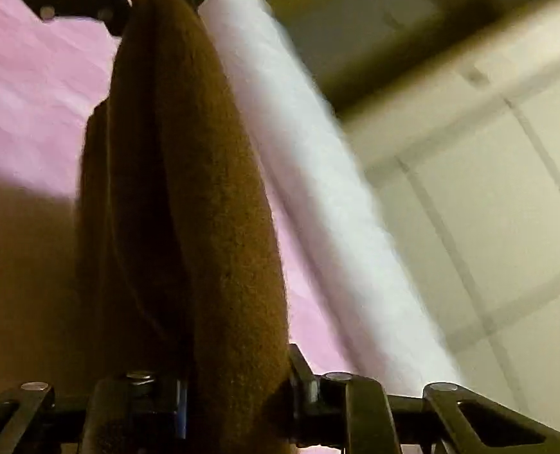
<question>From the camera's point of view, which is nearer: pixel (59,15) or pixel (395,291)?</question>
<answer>Pixel (59,15) is nearer.</answer>
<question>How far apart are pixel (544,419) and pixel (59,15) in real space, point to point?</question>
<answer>Roughly 197cm in a straight line.</answer>
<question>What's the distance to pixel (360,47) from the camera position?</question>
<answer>Roughly 306cm.</answer>
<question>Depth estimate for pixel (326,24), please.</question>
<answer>The depth is 316cm.</answer>
